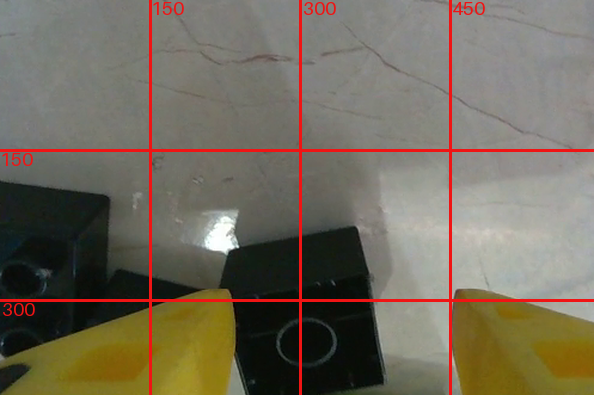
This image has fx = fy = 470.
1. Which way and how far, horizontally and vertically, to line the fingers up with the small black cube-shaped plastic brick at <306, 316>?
Left by 0.8 centimetres, down by 0.6 centimetres.
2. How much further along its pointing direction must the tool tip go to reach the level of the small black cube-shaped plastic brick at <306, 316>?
0.5 centimetres.
